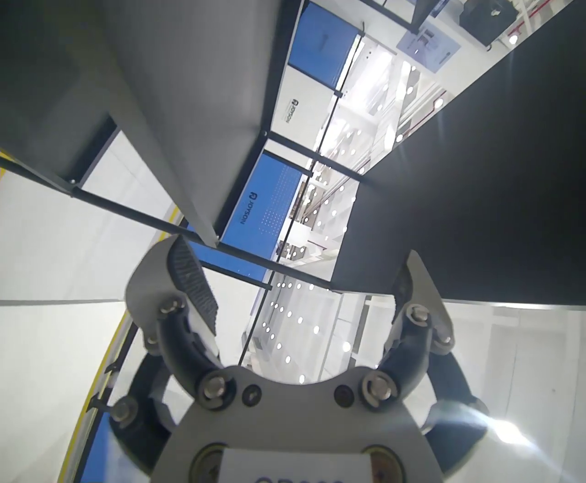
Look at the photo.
Query: Measured from the camera, is point <496, 101> farther than point <266, 228>? Answer in JSON.
Result: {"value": false}
Query: How much greater is the camera distance to point <213, 253> than to point <484, 172> (cm)? Answer in JSON.
Result: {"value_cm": 199.7}
Query: Which is the far one, point <499, 93> or point <123, 151>? Answer in JSON.
Result: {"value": "point <123, 151>"}
Query: Point <113, 184> — depth (cm)? Answer in JSON.
Result: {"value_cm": 112.1}
